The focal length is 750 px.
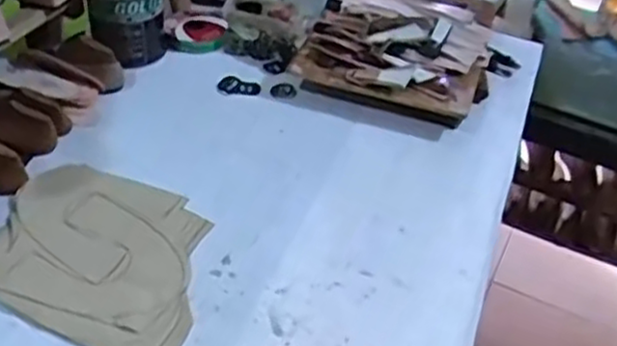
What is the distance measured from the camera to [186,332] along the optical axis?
2.476 ft

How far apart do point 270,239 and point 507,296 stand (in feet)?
3.783

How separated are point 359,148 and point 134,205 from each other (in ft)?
1.039

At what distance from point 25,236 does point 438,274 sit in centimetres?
45.9

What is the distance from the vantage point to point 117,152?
3.183ft

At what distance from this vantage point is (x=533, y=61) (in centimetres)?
123.1

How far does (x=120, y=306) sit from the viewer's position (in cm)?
76.6

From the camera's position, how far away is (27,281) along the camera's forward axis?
0.786 meters

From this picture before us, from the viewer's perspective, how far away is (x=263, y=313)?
0.781m

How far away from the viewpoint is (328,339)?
0.764 meters

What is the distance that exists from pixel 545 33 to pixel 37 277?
122.2 centimetres

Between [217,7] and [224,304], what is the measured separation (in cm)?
62.4

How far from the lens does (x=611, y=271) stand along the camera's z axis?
171.3 cm

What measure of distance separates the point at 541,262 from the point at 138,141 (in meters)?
1.138

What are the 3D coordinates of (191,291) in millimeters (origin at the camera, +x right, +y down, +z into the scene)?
(-123, 124, 789)

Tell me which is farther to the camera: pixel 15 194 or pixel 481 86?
pixel 481 86

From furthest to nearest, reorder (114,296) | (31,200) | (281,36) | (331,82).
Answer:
(281,36) → (331,82) → (31,200) → (114,296)

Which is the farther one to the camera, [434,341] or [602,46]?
[602,46]

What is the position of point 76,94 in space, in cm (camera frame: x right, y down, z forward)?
(-32.0, -10.8, 102.4)

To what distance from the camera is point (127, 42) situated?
42.12 inches

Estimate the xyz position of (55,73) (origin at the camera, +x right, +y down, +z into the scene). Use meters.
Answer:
(-0.352, -0.139, 1.032)

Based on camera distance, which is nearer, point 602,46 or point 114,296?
point 114,296

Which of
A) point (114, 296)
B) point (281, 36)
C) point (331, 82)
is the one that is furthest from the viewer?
point (281, 36)
